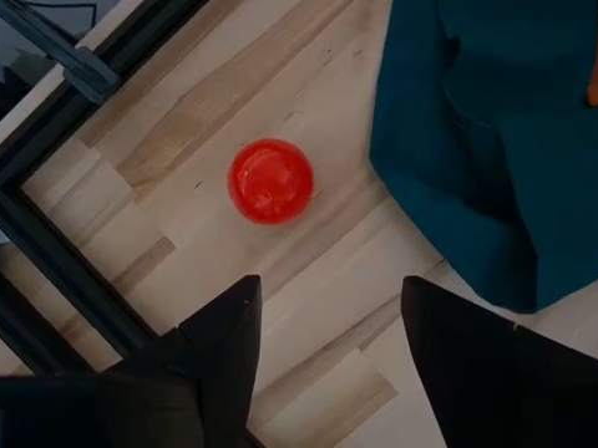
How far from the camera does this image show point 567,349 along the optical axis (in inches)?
2.59

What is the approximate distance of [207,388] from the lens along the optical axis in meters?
0.060

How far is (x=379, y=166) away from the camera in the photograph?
268 millimetres

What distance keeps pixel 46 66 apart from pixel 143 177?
905mm

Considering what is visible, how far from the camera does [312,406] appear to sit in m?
0.295

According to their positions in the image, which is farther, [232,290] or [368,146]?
[368,146]

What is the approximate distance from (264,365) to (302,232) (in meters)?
0.102

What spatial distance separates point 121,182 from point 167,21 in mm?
113

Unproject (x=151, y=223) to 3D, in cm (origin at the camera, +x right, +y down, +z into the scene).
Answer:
(-10.6, 0.0, 28.8)

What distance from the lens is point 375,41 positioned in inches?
10.79

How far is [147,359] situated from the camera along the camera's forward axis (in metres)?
0.062

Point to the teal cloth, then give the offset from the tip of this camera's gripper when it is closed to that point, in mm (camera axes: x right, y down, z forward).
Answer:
(493, 138), offset (112, -74, 143)

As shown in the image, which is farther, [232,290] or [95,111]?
[95,111]

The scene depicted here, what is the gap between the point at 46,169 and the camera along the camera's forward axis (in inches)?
11.25

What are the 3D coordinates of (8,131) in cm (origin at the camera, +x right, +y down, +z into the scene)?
(-20.2, -6.4, 27.7)

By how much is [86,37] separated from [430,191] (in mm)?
252

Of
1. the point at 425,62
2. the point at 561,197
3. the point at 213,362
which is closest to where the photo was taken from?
the point at 213,362

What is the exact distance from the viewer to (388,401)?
29.3 cm

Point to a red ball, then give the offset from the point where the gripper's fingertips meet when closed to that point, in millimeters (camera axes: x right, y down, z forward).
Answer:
(270, 182), offset (-27, -45, 136)
